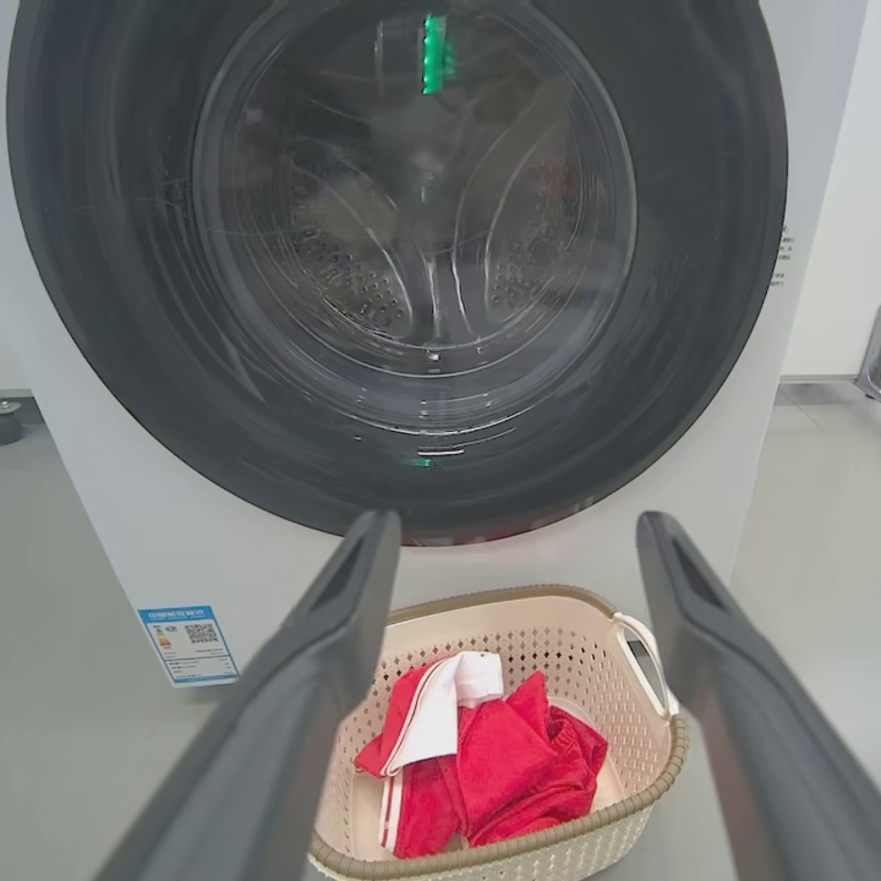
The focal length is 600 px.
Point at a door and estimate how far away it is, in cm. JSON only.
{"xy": [406, 245], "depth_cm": 44.6}
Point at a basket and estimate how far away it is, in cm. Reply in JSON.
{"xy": [529, 617], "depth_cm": 56.9}
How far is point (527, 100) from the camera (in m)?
0.38
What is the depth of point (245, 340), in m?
0.42
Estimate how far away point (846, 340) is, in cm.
116.6
